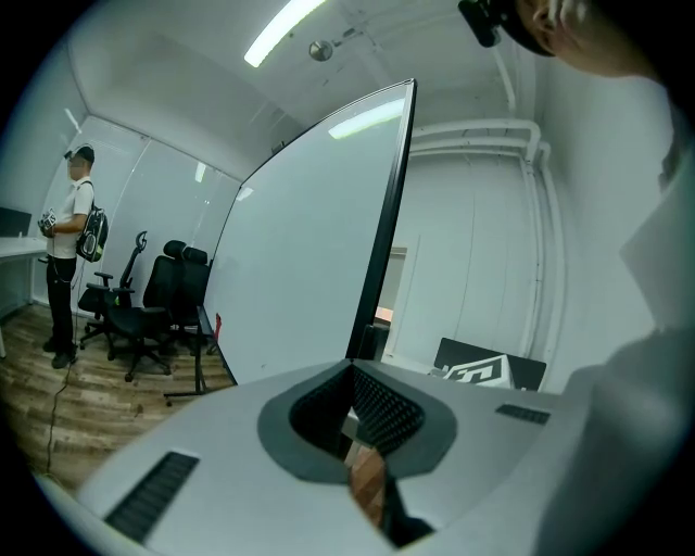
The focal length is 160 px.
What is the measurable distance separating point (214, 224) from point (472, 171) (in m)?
3.16

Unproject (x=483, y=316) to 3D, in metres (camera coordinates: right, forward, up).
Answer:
(1.021, 1.014, -0.293)

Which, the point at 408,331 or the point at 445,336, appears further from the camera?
the point at 408,331

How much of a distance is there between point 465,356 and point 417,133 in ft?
6.39

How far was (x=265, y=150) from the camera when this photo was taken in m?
2.08

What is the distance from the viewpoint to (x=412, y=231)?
4.950 feet

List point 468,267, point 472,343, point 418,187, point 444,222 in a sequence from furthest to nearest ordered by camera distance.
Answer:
point 418,187, point 444,222, point 468,267, point 472,343

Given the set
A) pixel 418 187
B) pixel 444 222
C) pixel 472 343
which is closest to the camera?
pixel 472 343

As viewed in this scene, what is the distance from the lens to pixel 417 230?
4.847ft

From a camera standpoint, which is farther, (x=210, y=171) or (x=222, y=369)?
(x=210, y=171)

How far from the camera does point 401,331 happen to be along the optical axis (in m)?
1.37

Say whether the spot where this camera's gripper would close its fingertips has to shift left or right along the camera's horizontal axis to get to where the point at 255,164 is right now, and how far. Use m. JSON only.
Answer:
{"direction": "left", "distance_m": 1.445}

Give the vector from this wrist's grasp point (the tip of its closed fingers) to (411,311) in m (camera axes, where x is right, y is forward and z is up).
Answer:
(0.538, 1.251, -0.237)

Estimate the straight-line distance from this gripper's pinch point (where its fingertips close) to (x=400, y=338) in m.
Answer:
1.42

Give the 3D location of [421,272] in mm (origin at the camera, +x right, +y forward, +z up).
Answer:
(650, 1375, 51)

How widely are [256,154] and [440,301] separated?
3141 mm

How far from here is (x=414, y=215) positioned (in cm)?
152.2

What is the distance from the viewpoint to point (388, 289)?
1636 millimetres

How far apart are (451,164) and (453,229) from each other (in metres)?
0.80

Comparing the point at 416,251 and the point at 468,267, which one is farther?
the point at 416,251

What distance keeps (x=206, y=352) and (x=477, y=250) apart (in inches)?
118.83

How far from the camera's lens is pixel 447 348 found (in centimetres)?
103.2

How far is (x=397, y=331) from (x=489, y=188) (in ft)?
5.17

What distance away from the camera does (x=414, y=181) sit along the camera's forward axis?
159.1cm

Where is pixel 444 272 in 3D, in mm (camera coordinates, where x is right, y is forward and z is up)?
(809, 1261, 49)

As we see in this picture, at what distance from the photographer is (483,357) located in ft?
2.85

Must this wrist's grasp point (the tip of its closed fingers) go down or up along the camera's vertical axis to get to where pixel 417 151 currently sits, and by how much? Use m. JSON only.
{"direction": "up", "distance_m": 1.423}
